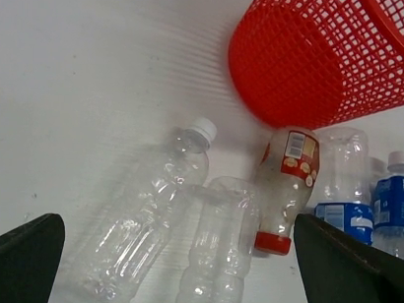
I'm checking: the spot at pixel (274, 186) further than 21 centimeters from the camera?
yes

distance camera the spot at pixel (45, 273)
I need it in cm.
12.7 centimeters

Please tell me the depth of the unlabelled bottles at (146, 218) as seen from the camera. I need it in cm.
37.4 centimeters

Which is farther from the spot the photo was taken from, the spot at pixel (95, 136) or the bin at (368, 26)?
the spot at pixel (95, 136)

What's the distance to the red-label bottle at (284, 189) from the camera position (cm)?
42.8 centimeters

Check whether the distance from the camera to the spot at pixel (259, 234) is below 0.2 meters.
no

